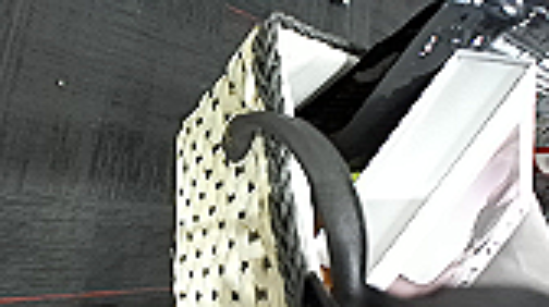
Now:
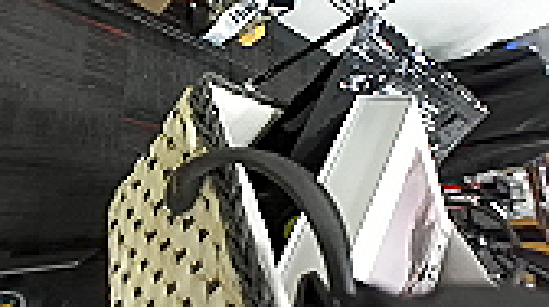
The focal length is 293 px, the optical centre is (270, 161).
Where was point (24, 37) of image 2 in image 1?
out of view
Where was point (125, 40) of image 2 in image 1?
out of view
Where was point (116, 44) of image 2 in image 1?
out of view
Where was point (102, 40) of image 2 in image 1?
out of view
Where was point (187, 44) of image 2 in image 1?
out of view
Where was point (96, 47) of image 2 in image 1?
out of view
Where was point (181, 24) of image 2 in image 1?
out of view
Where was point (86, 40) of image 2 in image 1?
out of view
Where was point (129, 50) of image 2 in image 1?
out of view
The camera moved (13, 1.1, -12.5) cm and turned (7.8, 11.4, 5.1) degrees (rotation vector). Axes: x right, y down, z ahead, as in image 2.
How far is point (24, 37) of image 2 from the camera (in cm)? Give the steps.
In image 1: out of view, so can't triangulate
Depth ≈ 78.4 cm
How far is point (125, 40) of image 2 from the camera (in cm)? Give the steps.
In image 1: out of view, so can't triangulate
Depth ≈ 98.8 cm
